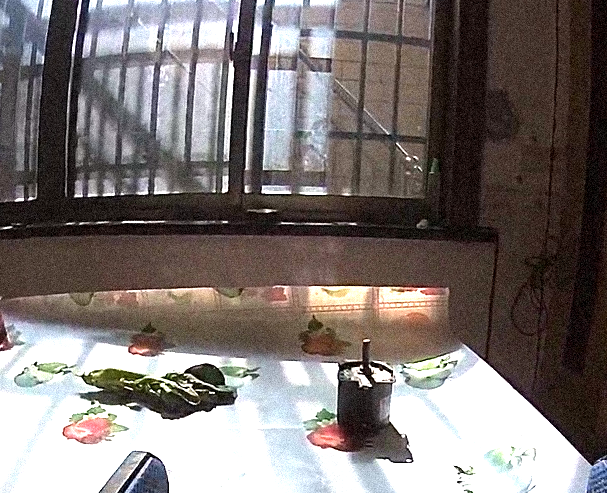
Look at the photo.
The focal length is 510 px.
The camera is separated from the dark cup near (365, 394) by 0.49 meters.
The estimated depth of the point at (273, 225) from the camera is 1.43 meters.
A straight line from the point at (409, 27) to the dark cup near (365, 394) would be 1.36 meters long.
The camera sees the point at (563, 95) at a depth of 1.40 meters.
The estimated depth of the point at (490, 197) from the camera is 1.45 meters.
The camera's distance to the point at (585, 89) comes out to 1.32 meters.
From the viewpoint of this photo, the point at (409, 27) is 1.52 meters away.
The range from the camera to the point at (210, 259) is 1.43 meters.
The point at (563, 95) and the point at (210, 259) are 1.18 meters apart.
